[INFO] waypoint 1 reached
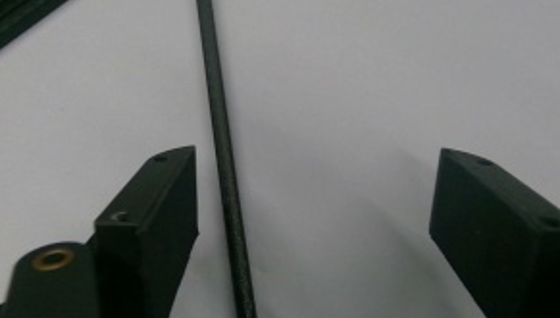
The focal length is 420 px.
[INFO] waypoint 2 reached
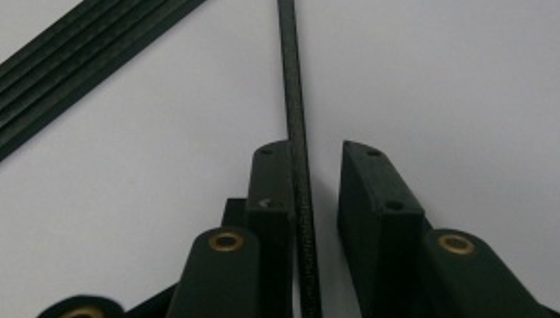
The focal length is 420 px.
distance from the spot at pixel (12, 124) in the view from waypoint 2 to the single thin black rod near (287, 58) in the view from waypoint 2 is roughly 9.0 cm
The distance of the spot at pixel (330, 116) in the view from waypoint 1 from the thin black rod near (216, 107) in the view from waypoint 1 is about 3.6 cm.
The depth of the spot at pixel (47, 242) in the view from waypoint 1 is 11.6 cm.
